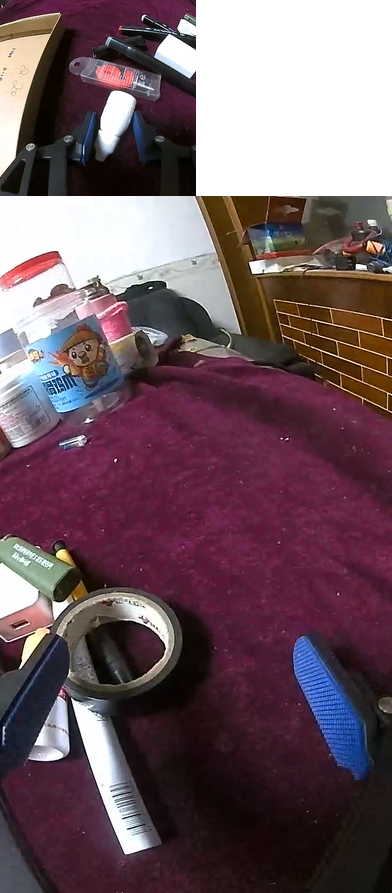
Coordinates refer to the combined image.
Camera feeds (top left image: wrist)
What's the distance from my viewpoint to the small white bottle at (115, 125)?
around 9.9 centimetres
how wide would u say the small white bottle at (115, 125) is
around 2.3 centimetres
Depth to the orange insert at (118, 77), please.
around 13.4 centimetres
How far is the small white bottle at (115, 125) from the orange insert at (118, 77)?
around 5.3 centimetres
